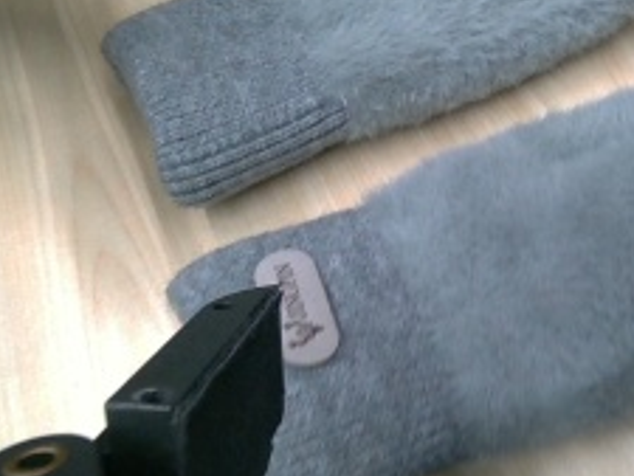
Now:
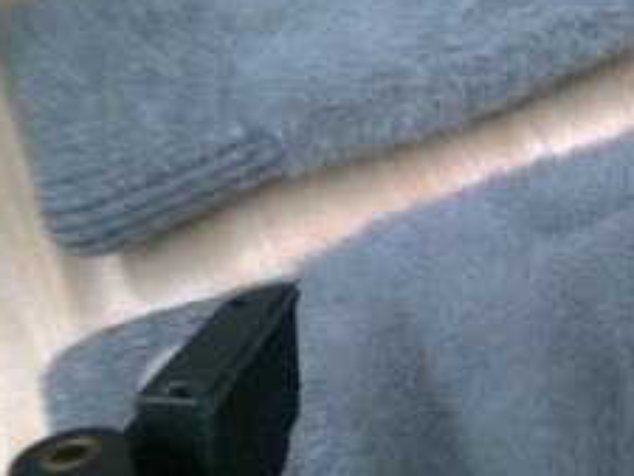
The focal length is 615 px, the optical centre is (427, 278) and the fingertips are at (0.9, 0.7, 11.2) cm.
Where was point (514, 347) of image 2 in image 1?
[548, 228]
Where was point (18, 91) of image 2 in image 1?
[135, 78]
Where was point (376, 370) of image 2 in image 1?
[440, 257]
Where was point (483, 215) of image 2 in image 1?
[512, 147]
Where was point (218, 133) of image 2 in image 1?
[296, 101]
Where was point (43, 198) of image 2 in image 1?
[162, 155]
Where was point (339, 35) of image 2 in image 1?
[387, 25]
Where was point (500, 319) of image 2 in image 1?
[535, 211]
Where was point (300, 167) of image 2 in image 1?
[358, 130]
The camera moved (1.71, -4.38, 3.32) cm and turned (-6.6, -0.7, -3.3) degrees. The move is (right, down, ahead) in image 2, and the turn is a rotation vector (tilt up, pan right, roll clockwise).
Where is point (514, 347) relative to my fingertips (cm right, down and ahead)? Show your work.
Match in image 1: (548, 228)
Lens distortion: small
Corrected for the turn = (548, 228) rotated by (6.6, 0.7, 3.3) degrees = (563, 163)
Shift in y = 163 - 347 = -184 px
Pixels from centre = 163 - 278 = -115 px
Depth = (focal length * move down - pixels from centre * move ahead) / shift = (615 * (-4.38) - (-115) * 3.32) / (-184) = (-2693.7 - (-381.8)) / (-184) = -2311.9 / (-184) = 12.6 cm
Right of the camera = (x - centre x) * depth / focal length = (514 - 427) * 12.6 / 615 = 1.8 cm
Down from the camera = (y - centre y) * depth / focal length = (347 - 278) * 12.6 / 615 = 1.4 cm
From the fingertips = (right, down, depth) - fingertips = (1.8, 1.4, 12.6) - (0.9, 0.7, 11.2) = (0.9, 0.7, 1.4) cm
Between the fingers? maybe
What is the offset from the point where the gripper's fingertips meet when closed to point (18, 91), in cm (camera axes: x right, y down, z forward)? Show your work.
Match in image 1: (135, 78)
Lens distortion: small
Corrected for the turn = (135, 78) rotated by (6.6, 0.7, 3.3) degrees = (145, -20)
Shift in x = 145 - 18 = 127 px
Pixels from centre = 145 - 427 = -282 px
Depth = (focal length * move right - pixels from centre * move ahead) / shift = (615 * 1.71 - (-282) * 3.32) / 127 = (1051.65 - (-936.24)) / 127 = 1987.89 / 127 = 15.7 cm
Right of the camera ≈ -10.6 cm
Down from the camera ≈ -4.8 cm
From the fingertips = (right, down, depth) - fingertips = (-10.6, -4.8, 15.7) - (0.9, 0.7, 11.2) = (-11.5, -5.5, 4.5) cm
Between the fingers? no
